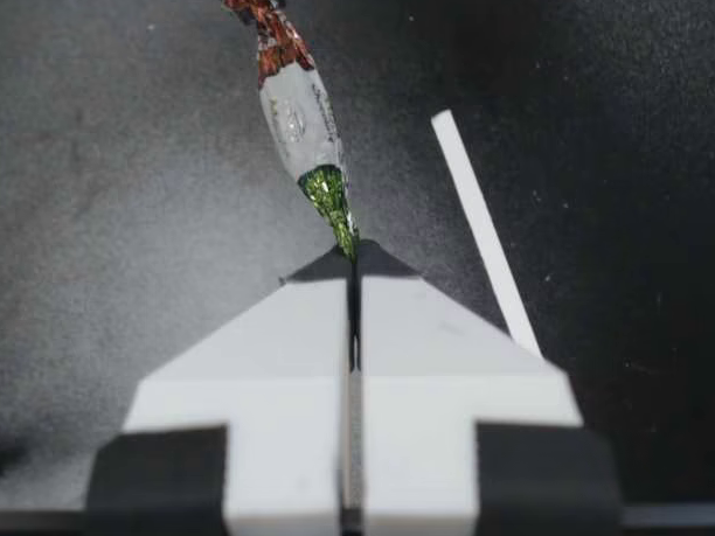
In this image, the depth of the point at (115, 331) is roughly 14.9 inches.
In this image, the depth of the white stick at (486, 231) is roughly 12.5 inches.
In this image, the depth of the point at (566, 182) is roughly 12.1 inches.
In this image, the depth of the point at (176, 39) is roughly 14.9 inches.
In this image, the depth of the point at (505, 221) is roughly 12.4 inches.
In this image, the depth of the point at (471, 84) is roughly 12.8 inches.
